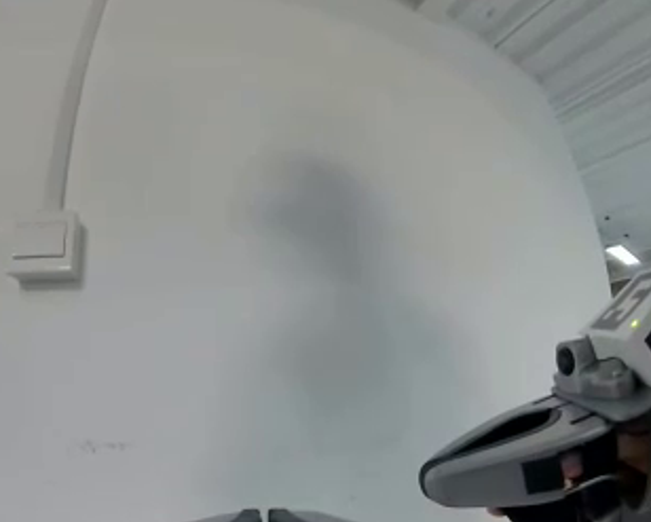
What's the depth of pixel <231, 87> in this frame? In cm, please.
roughly 57.5cm
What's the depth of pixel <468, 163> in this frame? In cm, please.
roughly 85.3cm
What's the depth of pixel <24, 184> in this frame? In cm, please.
roughly 34.9cm
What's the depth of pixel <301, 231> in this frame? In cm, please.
roughly 52.9cm
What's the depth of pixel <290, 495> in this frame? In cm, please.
roughly 37.0cm
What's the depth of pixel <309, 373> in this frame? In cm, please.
roughly 45.3cm
